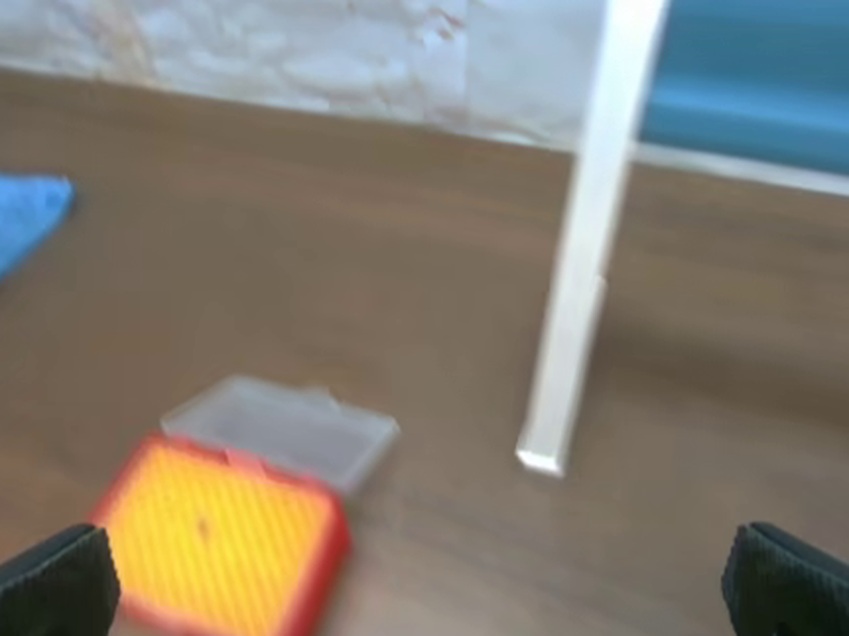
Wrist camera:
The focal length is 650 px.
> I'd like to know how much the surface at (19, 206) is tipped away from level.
~6°
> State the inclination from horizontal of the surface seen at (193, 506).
~1°
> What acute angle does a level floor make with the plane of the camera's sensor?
~40°
